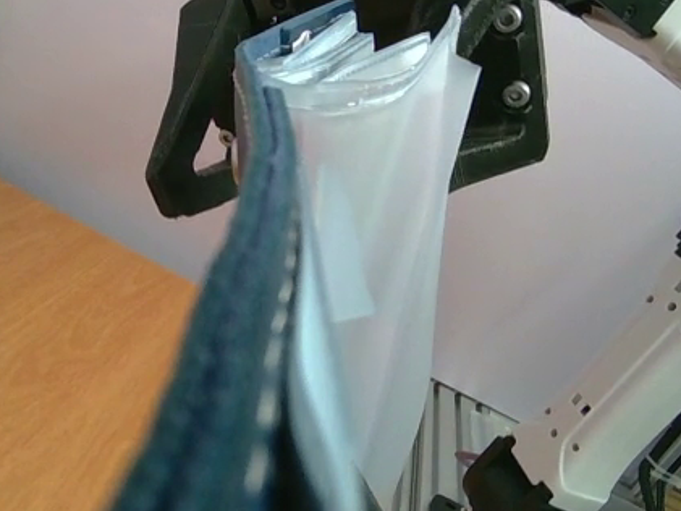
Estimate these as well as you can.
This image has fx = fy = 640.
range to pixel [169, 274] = 77.6 centimeters
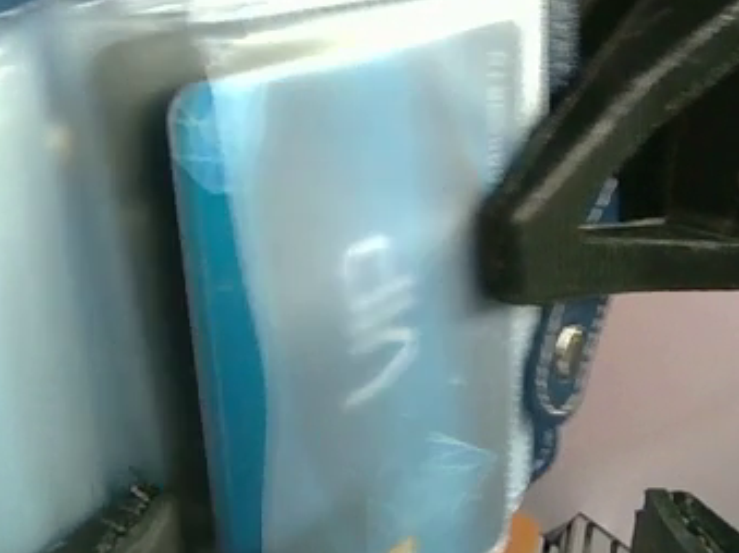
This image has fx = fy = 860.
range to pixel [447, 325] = 11.3 centimeters
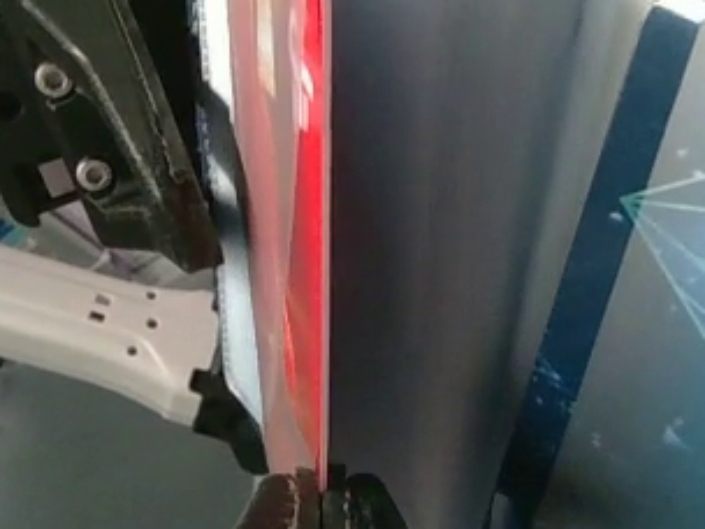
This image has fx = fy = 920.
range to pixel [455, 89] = 9.8 centimeters
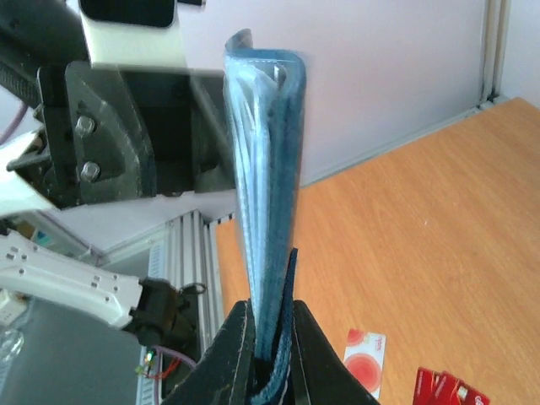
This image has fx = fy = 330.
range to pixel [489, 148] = 61.9 centimeters
